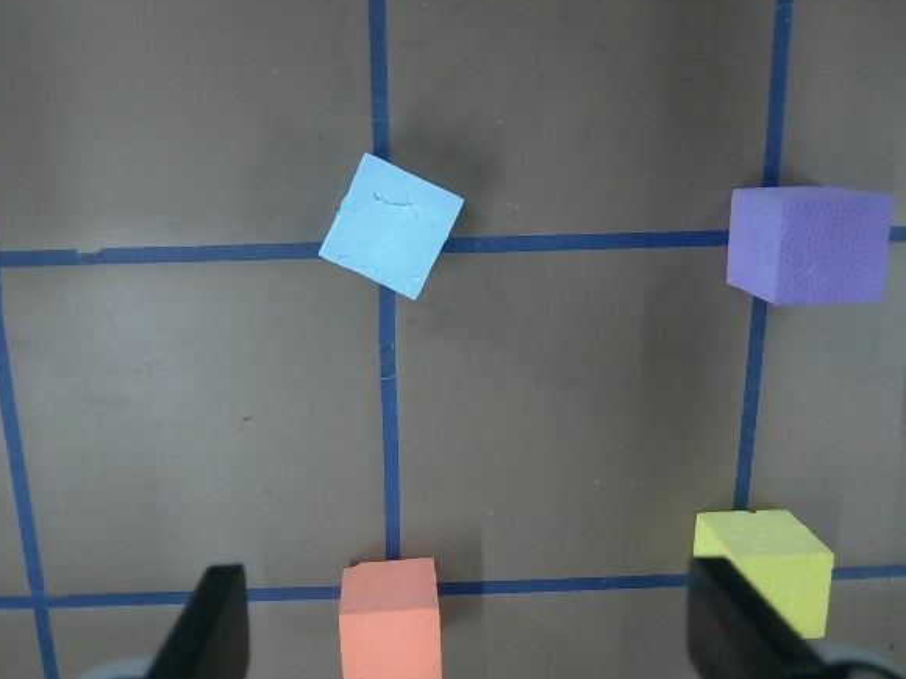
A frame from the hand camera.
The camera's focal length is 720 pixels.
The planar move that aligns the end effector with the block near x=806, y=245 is 20.1 centimetres right and 7.4 centimetres up.
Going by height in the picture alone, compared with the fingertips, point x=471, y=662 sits lower.
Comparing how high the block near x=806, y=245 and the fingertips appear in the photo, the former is higher.
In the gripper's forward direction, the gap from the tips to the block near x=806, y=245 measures 23.5 centimetres.
